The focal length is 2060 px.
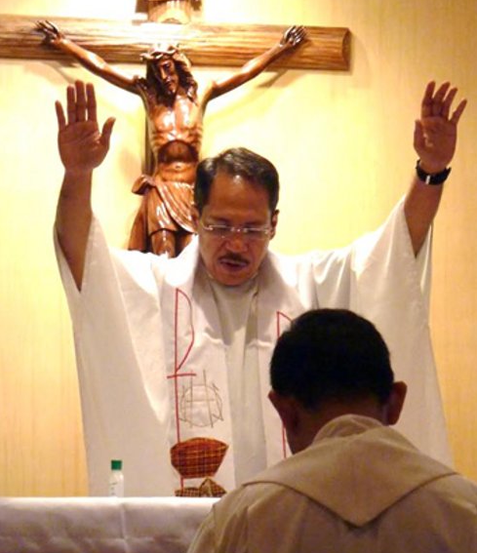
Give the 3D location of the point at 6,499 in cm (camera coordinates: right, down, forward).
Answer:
(-46, 44, 409)

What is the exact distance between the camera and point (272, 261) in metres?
6.03

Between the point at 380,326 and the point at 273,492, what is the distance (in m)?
2.72

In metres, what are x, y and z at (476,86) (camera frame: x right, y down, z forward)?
(1.02, -0.82, 8.85)

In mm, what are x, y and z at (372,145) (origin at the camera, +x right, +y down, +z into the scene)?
(566, -553, 8725)

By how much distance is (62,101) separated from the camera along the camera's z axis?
28.3 ft

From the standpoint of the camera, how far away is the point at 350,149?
28.6 feet

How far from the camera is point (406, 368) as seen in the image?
577 cm

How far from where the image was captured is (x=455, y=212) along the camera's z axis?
868 cm

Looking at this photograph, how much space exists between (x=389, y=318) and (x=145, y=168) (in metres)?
2.86

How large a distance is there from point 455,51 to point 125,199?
62.4 inches

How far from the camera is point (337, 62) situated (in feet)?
28.4

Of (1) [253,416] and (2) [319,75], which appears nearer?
(1) [253,416]

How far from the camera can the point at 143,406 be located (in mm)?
5671

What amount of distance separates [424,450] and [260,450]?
0.46 meters

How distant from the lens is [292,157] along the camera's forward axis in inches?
342

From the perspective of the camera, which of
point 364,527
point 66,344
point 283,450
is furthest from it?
point 66,344

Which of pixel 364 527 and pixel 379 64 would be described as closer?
pixel 364 527

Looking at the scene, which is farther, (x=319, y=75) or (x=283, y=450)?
(x=319, y=75)

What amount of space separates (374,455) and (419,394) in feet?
8.63

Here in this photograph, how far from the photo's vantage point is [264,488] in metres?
3.13

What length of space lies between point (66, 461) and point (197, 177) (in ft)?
8.64

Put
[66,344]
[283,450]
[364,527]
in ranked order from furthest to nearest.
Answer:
[66,344], [283,450], [364,527]
